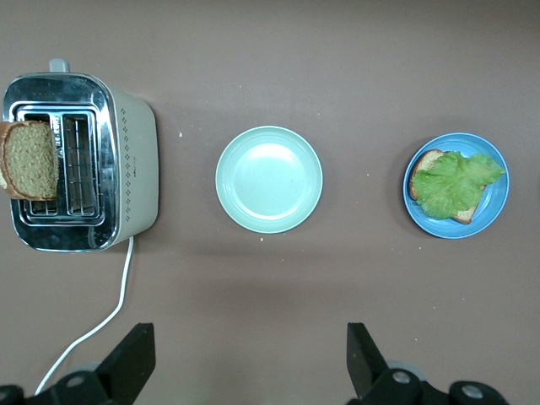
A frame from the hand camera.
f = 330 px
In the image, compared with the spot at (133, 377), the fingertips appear higher.
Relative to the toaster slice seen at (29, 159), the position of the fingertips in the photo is lower.
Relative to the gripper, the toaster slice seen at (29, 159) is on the left.
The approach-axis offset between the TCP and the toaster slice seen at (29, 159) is 0.276 meters.
